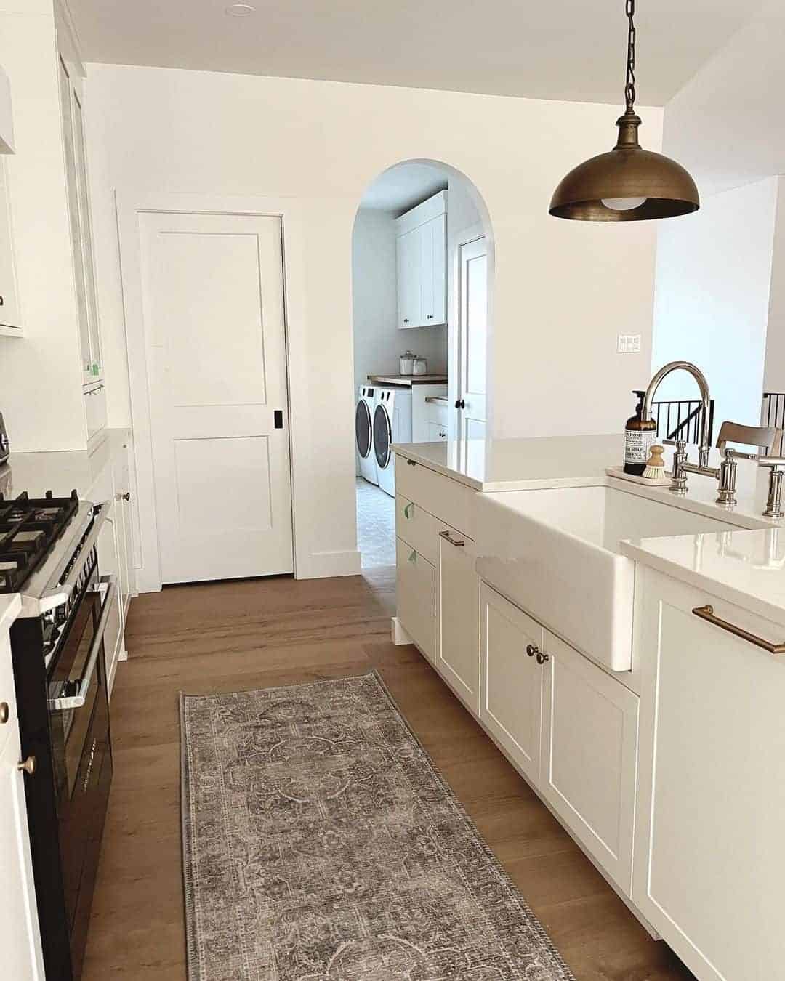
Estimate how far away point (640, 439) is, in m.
2.365
